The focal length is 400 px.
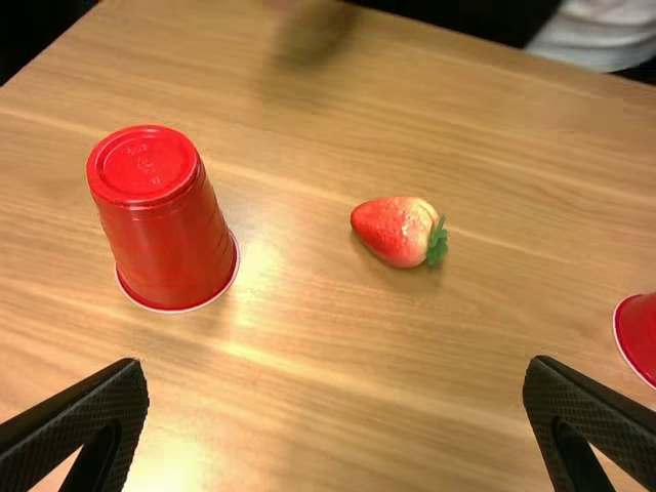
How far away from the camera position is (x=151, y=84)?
0.425 m

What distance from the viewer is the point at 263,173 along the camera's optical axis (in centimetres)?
38.2

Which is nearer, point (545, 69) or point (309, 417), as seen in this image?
point (309, 417)

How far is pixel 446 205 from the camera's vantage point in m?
0.393

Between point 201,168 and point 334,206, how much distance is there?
15.3cm

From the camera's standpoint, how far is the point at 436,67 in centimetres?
51.4

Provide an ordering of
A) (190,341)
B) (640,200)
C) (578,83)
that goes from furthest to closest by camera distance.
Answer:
(578,83) → (640,200) → (190,341)

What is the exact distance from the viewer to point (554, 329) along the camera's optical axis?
0.337 metres

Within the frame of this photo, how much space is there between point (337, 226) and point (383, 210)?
52mm

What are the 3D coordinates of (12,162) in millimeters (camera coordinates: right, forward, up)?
(-282, 351, 72)

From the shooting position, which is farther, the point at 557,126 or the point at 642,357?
the point at 557,126

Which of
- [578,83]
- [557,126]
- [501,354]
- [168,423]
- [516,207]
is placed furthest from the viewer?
[578,83]

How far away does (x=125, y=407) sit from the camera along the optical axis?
7.3cm

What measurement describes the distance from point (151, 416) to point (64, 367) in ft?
0.232

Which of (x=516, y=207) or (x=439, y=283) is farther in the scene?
(x=516, y=207)

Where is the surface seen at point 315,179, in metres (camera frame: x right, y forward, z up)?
(-0.016, 0.387, 0.062)

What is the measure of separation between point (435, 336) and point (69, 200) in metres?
0.327

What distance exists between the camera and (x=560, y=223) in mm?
401

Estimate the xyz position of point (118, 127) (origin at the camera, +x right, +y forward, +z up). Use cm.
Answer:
(-20.8, 38.8, 11.4)

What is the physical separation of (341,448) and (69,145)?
35.4cm

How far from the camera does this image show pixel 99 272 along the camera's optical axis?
310 millimetres

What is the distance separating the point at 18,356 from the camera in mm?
270

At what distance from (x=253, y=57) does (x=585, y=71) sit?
0.459m
